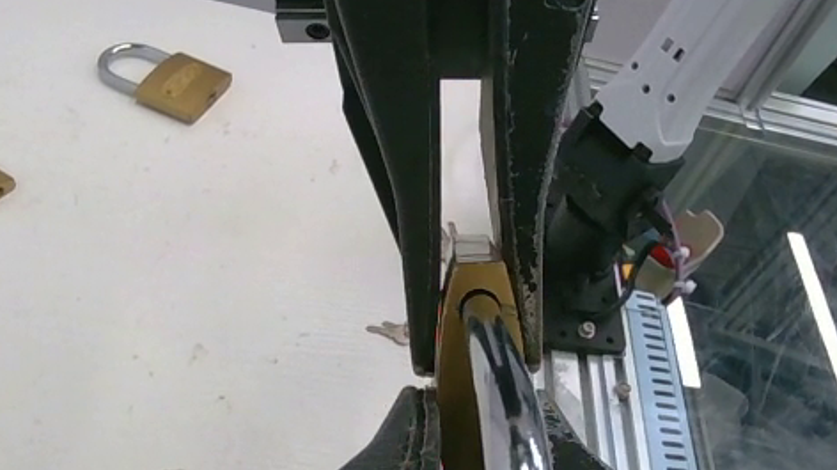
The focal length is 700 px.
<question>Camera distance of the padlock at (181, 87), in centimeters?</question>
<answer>58.2 centimeters</answer>
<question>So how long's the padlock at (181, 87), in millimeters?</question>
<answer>107 millimeters</answer>
